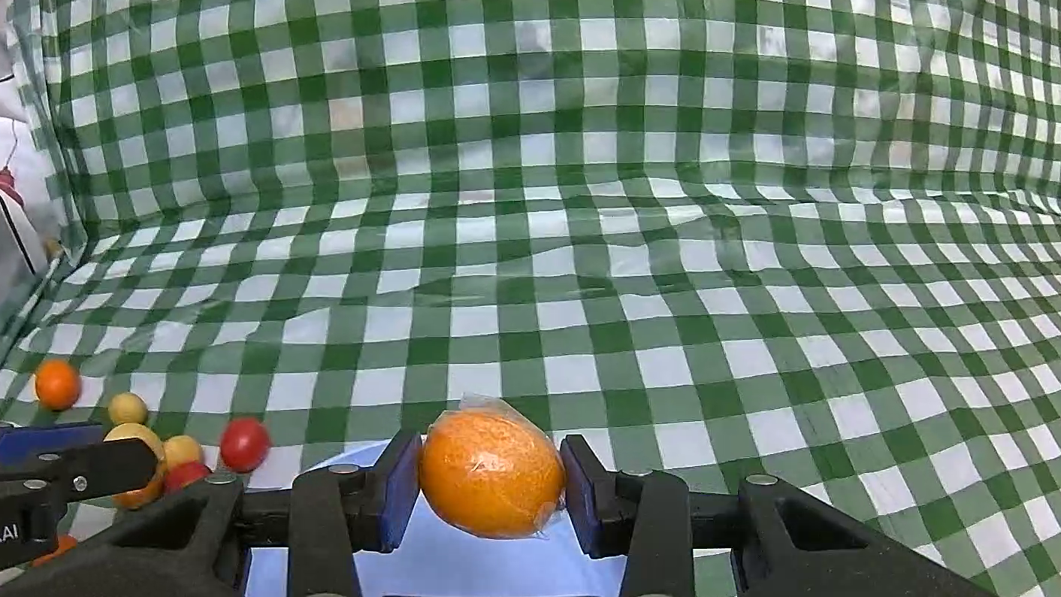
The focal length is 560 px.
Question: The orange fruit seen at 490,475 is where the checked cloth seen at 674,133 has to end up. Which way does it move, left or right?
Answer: Left.

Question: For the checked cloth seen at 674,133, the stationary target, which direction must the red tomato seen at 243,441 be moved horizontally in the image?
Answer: Right.

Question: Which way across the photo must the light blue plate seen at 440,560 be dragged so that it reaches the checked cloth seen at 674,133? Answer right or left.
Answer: Right.

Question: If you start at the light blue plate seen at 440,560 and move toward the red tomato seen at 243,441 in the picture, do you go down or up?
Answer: Up.

